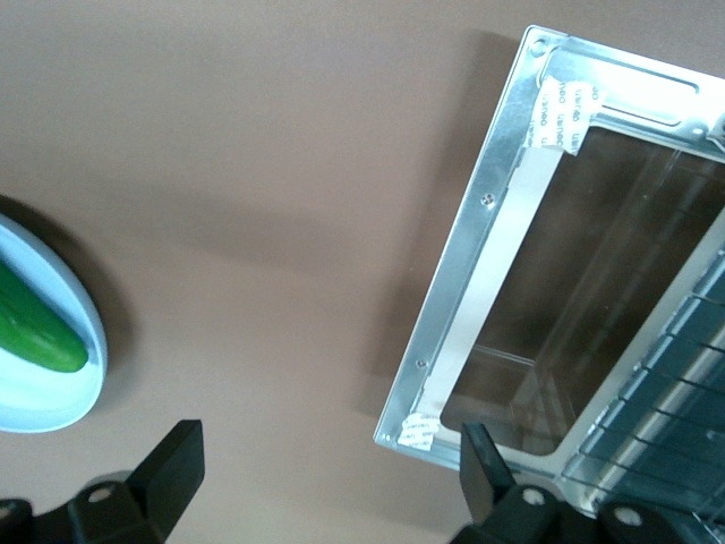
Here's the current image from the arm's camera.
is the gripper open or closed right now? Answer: it's open, with its two fingers spread apart.
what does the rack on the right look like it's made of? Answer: metal wire
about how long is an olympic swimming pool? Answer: an olympic swimming pool is 50 metres long.
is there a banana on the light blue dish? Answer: no, there's a green cucumber-like vegetable on it.
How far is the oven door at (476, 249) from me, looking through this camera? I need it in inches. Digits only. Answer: 10
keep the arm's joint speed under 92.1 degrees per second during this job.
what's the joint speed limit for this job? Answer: the limit is 92.1 degrees per second.
